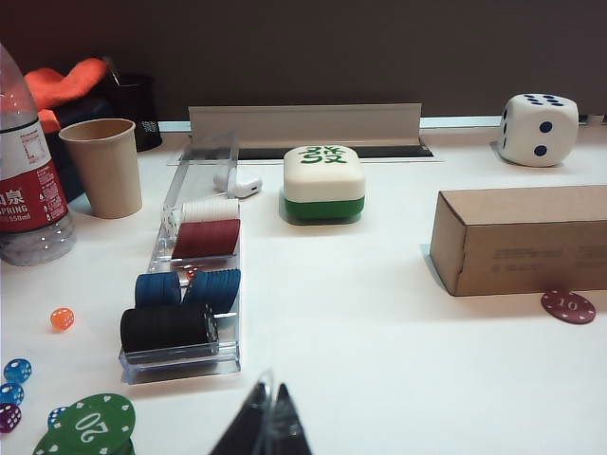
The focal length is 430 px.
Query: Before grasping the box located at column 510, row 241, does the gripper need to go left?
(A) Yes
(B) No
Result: (B)
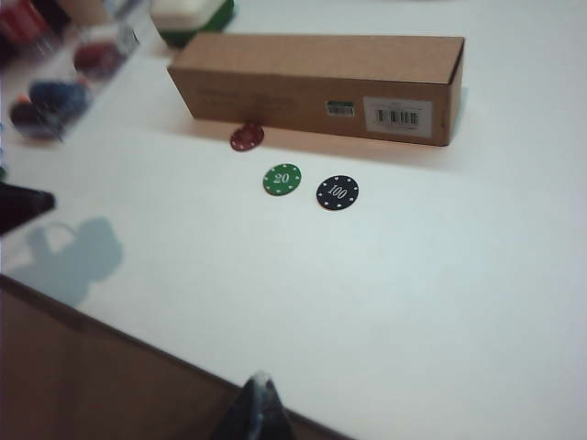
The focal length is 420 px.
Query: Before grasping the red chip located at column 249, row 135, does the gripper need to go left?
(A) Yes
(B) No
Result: (A)
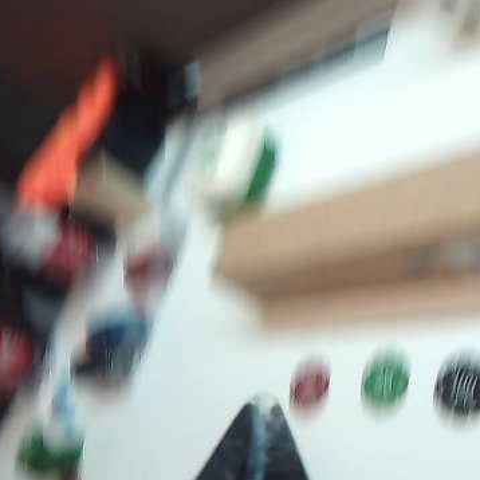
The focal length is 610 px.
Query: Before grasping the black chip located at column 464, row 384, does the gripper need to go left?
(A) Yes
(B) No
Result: (B)
